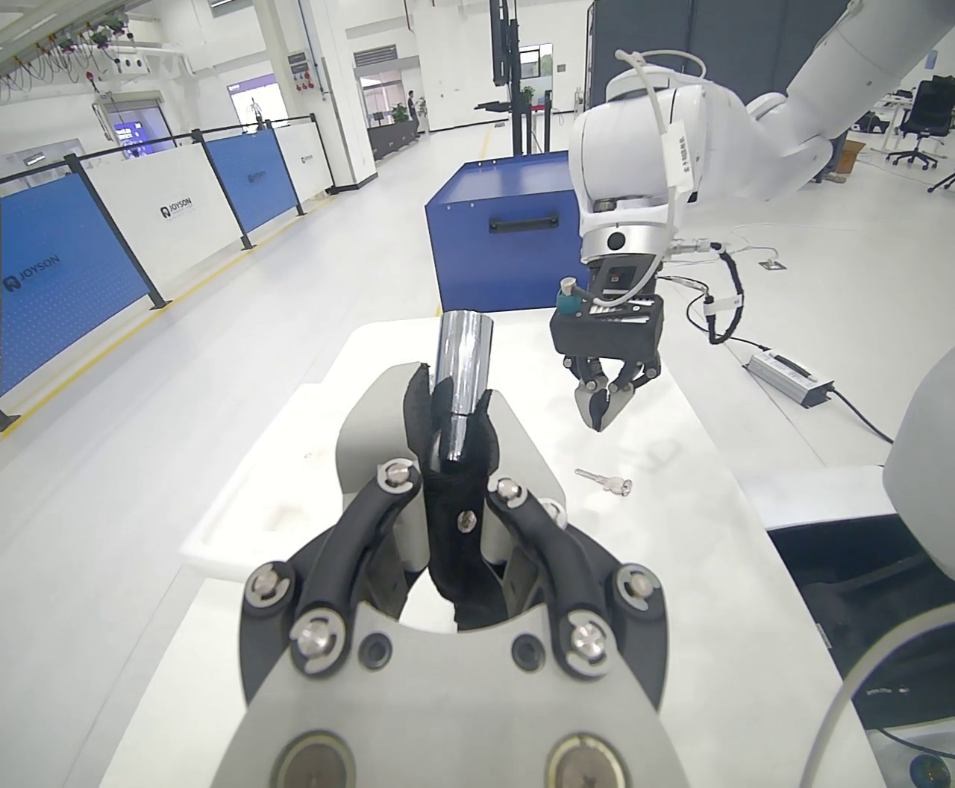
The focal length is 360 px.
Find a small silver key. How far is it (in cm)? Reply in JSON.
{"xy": [618, 485], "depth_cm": 40.9}
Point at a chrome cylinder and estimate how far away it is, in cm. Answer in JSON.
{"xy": [462, 365], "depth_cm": 12.4}
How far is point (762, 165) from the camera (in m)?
0.29
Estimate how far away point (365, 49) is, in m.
5.89
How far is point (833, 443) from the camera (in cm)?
109.7
